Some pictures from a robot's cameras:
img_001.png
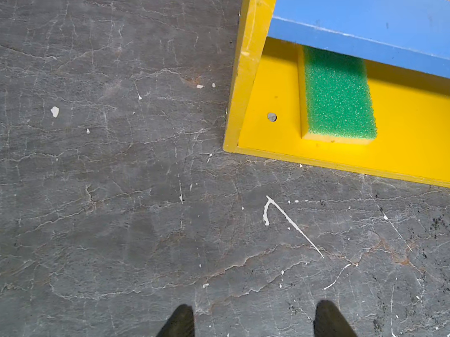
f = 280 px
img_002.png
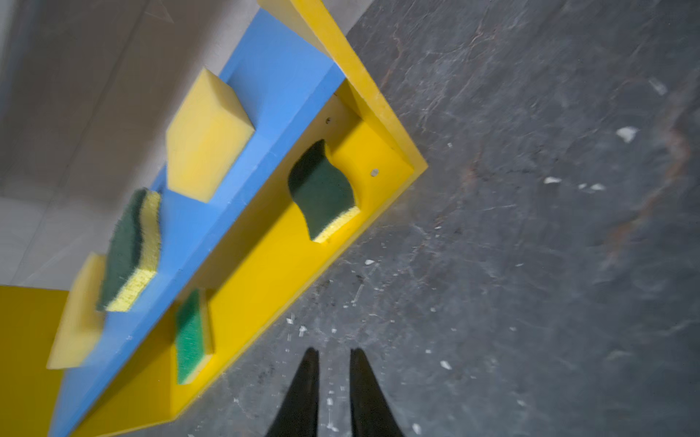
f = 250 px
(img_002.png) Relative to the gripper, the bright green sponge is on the left.
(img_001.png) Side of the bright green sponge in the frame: right.
